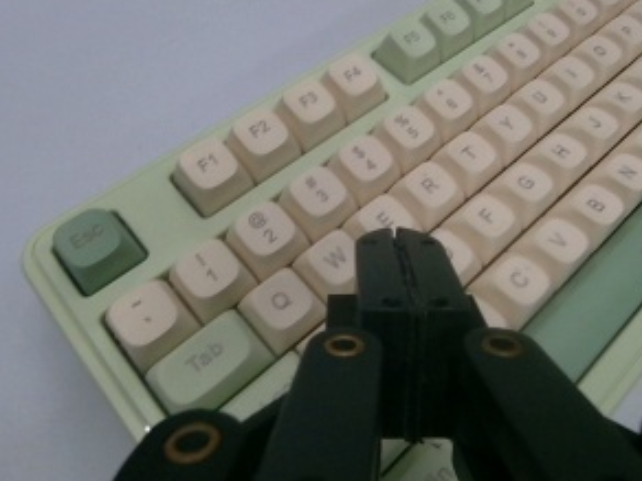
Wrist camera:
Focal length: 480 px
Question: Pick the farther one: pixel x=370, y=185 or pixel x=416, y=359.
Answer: pixel x=370, y=185

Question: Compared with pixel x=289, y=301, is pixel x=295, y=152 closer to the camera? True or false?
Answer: false

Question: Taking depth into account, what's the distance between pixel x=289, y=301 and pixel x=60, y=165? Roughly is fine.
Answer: ~124 mm

